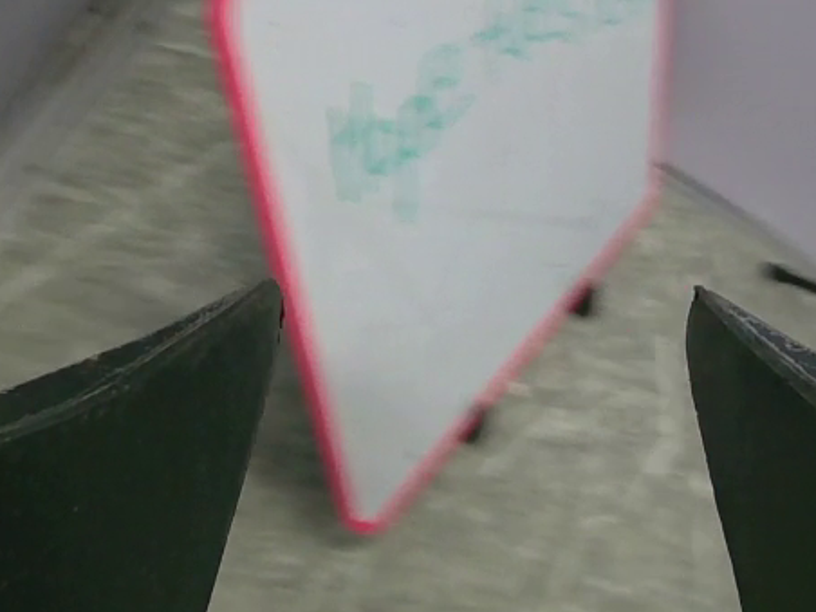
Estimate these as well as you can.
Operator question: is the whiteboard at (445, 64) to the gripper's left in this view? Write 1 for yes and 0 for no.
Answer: 1
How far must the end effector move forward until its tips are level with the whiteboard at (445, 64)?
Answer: about 7.7 inches
